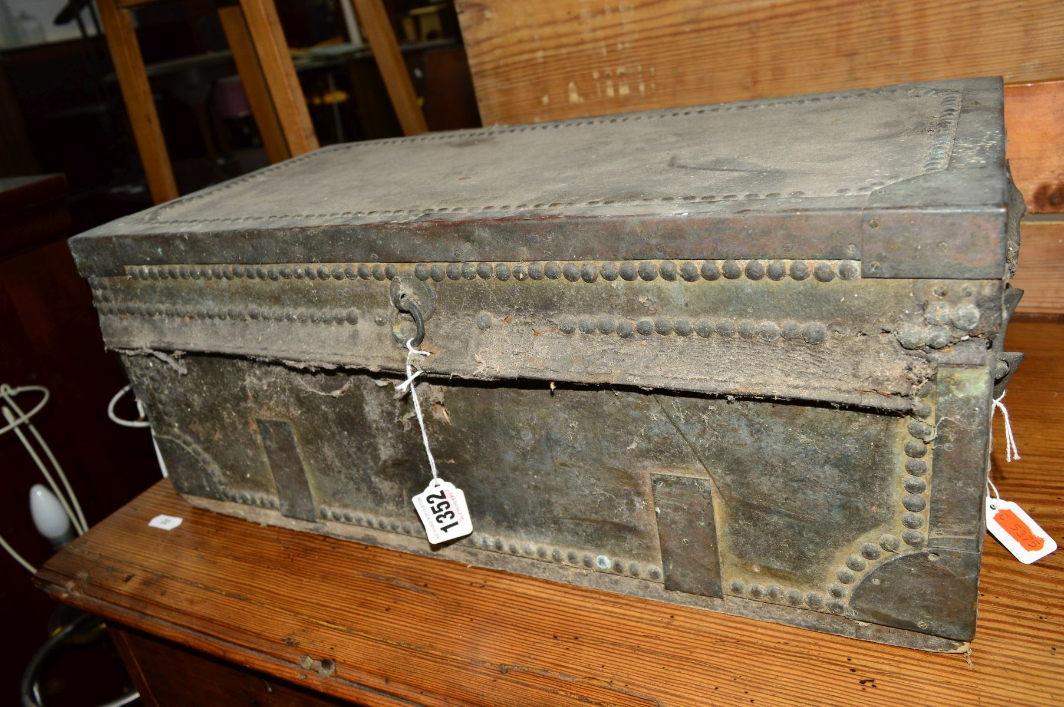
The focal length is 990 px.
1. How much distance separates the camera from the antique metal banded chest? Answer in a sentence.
Its depth is about 53.1 centimeters.
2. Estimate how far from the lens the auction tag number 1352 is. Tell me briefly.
Depth: 62.6 centimeters.
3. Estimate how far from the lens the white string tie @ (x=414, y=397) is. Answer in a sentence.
The depth is 59.8 centimeters.
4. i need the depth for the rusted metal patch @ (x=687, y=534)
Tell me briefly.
Looks like 55.9 centimeters.
